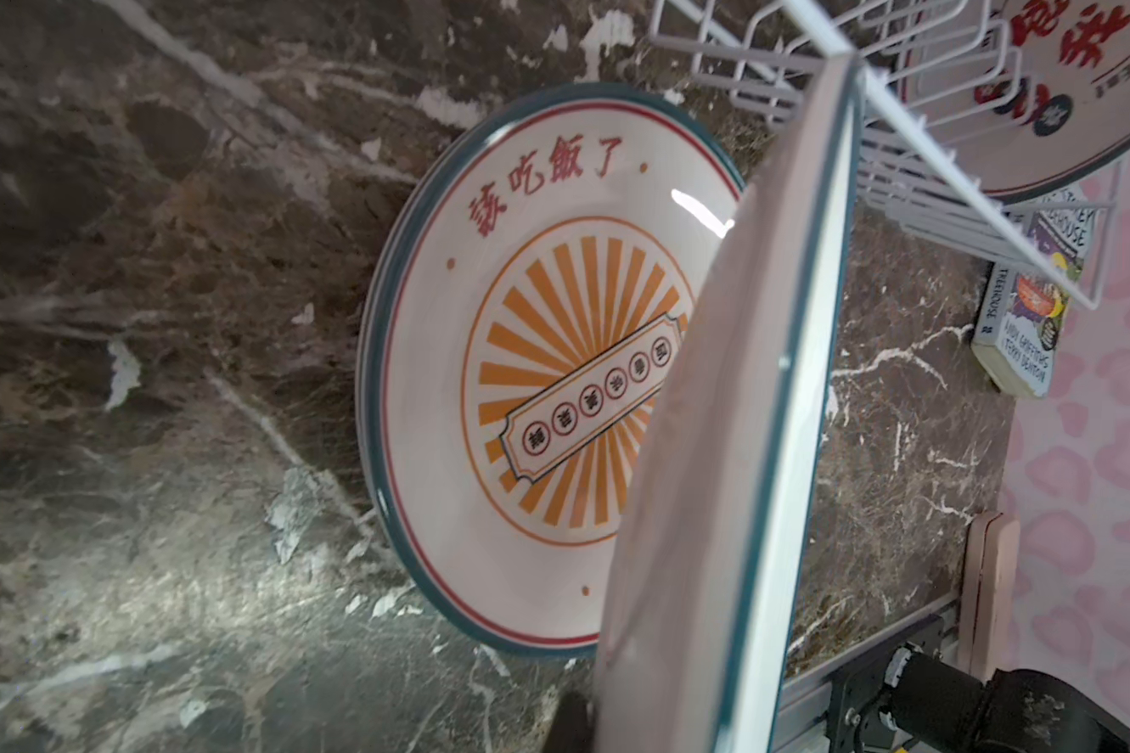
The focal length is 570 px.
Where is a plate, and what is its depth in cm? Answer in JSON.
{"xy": [555, 238], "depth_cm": 21.0}
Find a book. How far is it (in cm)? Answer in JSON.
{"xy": [1020, 316], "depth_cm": 53.2}
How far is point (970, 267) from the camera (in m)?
0.497
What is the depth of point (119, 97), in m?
0.139
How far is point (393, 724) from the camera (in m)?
0.211
